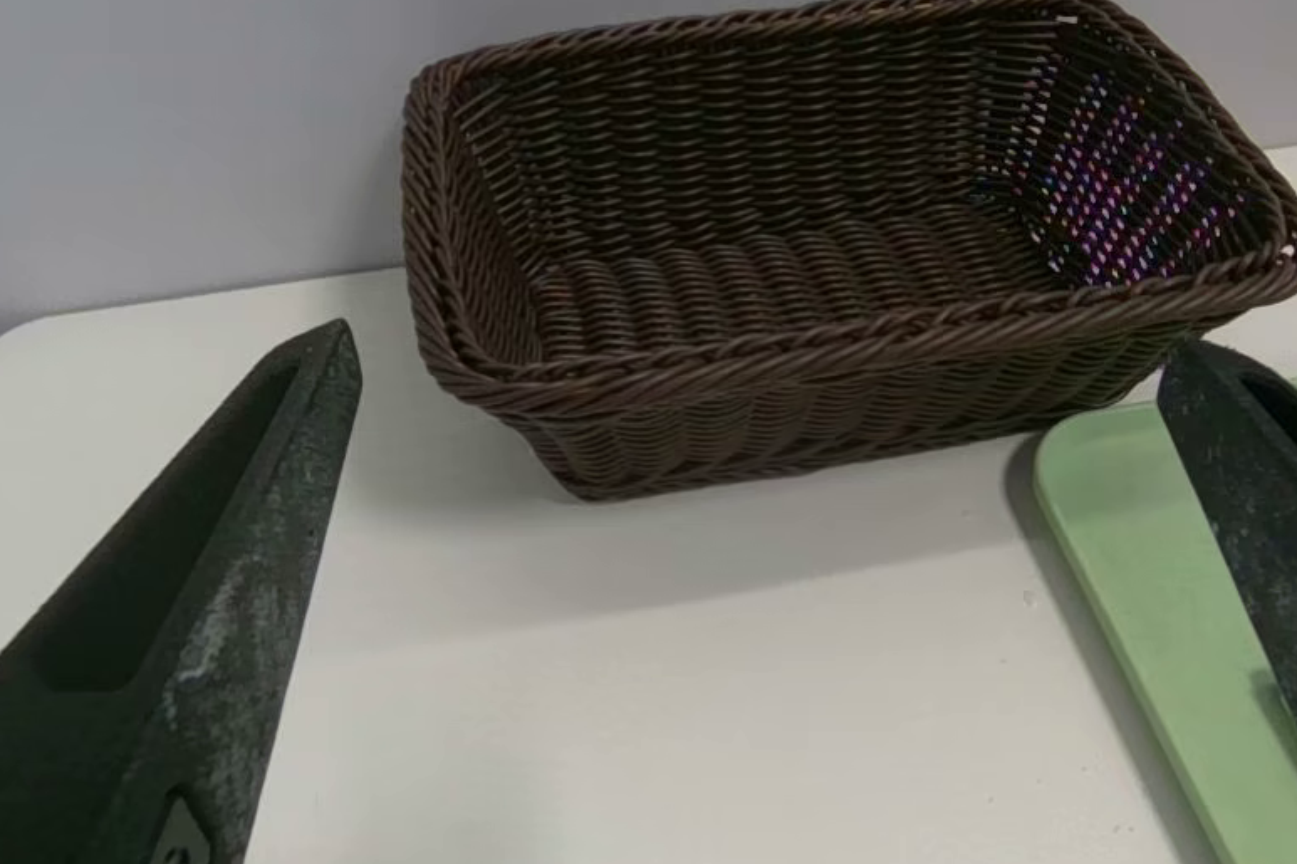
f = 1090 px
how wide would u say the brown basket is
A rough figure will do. 191 mm
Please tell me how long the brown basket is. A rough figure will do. 299 mm
